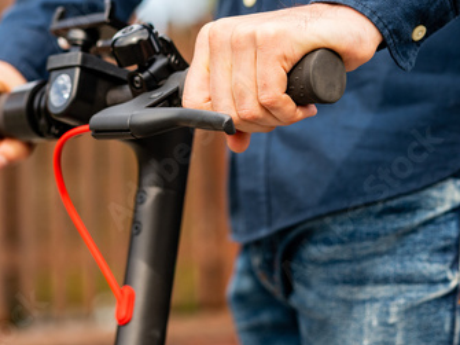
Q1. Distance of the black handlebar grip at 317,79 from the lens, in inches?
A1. 43 inches.

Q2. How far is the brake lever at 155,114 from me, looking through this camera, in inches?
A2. 45 inches.

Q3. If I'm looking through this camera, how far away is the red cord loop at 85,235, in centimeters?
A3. 130 centimeters.

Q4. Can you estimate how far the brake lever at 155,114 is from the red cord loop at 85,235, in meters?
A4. 0.21 meters.

